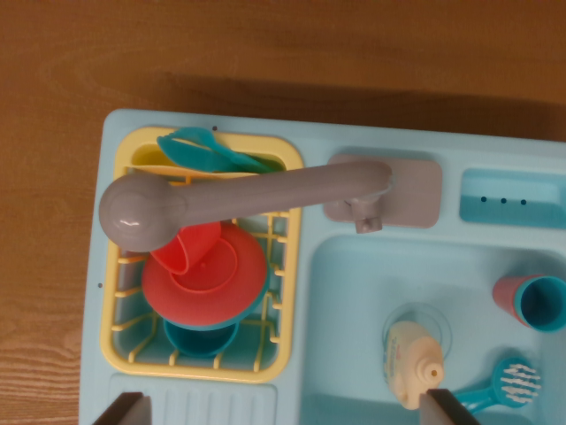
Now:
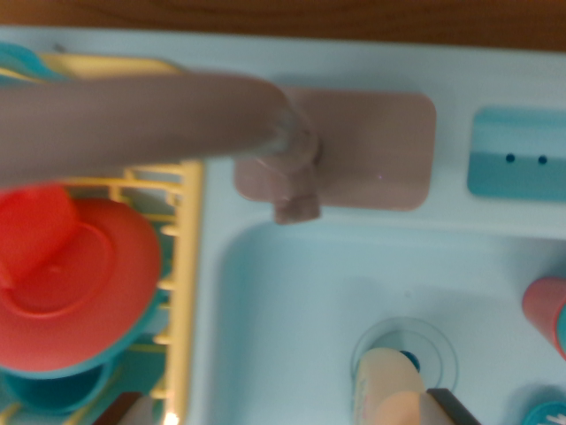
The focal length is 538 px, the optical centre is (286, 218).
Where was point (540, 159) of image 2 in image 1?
[502, 200]
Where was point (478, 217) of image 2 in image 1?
[466, 233]
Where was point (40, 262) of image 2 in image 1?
[199, 259]
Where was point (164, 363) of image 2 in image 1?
[259, 331]
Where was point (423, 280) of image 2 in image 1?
[429, 277]
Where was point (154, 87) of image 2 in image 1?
[355, 169]
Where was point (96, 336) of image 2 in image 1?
[233, 304]
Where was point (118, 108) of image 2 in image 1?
[347, 177]
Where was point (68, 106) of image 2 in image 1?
[333, 177]
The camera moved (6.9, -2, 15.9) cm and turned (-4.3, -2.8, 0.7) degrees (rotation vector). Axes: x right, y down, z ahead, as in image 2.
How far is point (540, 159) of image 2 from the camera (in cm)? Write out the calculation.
Match in image 1: (502, 200)
Lens distortion: small
Corrected for the turn = (502, 200) rotated by (4.3, 2.8, -0.7) degrees = (534, 156)
Shift in x = 534 − 540 = -6 px, too small to triangulate
Estimated depth ≈ 27.8 cm
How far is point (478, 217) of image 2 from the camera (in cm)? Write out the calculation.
Match in image 1: (466, 233)
Lens distortion: small
Corrected for the turn = (466, 233) rotated by (4.3, 2.8, -0.7) degrees = (496, 190)
Shift in y = 190 − 217 = -27 px
Pixels from centre = 190 − 218 = -28 px
Depth = (focal length × move down − pixels from centre × move ahead) / shift = (538 × (-2) − (-28) × 15.9) / (-27) = (-1076 − (-445.2)) / (-27) = -630.8 / (-27) = 23.4 cm
